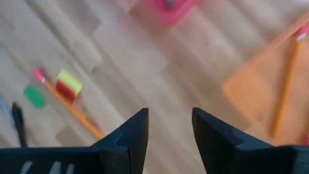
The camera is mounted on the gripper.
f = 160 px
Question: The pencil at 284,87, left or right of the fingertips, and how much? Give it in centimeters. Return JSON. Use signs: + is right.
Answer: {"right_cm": 19.6}

